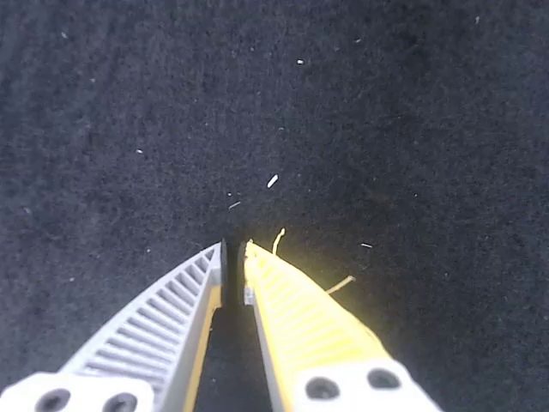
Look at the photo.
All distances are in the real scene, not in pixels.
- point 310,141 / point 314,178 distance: 1.3 centimetres.
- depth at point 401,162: 14.5 centimetres.
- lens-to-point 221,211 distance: 13.7 centimetres.
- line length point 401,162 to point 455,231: 3.4 centimetres.
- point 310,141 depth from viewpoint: 14.0 centimetres.
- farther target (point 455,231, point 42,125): Point 455,231.
